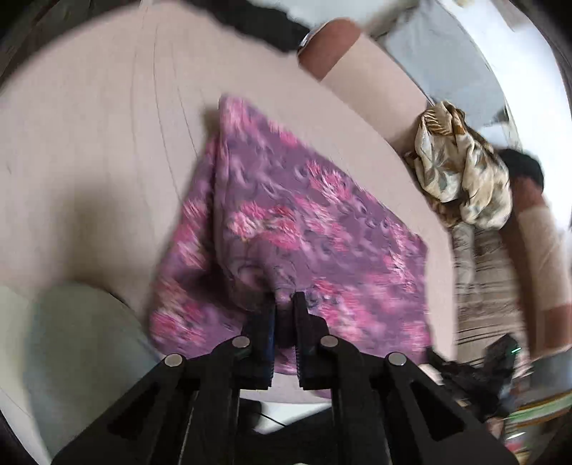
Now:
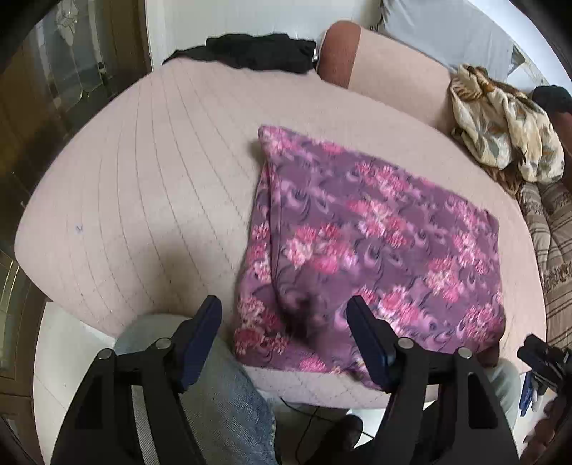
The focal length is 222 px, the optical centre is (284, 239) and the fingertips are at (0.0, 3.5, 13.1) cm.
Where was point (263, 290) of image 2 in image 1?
[188, 276]
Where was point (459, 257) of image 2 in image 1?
[389, 274]
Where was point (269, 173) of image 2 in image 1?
[218, 148]
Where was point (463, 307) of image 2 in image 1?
[388, 320]
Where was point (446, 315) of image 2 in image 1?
[371, 324]
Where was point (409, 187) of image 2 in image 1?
[353, 198]
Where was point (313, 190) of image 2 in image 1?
[261, 175]
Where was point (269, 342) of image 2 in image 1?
[188, 332]
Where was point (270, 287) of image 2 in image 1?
[197, 272]
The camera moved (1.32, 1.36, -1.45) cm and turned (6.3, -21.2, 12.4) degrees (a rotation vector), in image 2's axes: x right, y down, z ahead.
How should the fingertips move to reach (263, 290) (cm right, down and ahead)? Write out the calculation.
Same point in image 1: (188, 276)
Lens distortion: too large to triangulate
Estimated depth ≈ 18.7 cm
Right of the camera = (x − centre x) × depth ÷ focal length = (263 − 284) × 18.7 ÷ 222 = -1.8 cm
Down from the camera = (y − centre y) × depth ÷ focal length = (290 − 239) × 18.7 ÷ 222 = 4.3 cm
Offset = (right, down, depth) − fingertips = (-1.8, 4.3, 18.7) − (0.0, 3.5, 13.1) = (-1.8, 0.8, 5.6) cm
Between the fingers? no
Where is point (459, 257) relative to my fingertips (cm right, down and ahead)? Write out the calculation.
Same point in image 1: (389, 274)
Lens distortion: too large to triangulate
Estimated depth ≈ 20.4 cm
Right of the camera ≈ 21.1 cm
Down from the camera ≈ 2.0 cm
Offset = (right, down, depth) − fingertips = (21.1, 2.0, 20.4) − (0.0, 3.5, 13.1) = (21.1, -1.5, 7.3) cm
Between the fingers? no
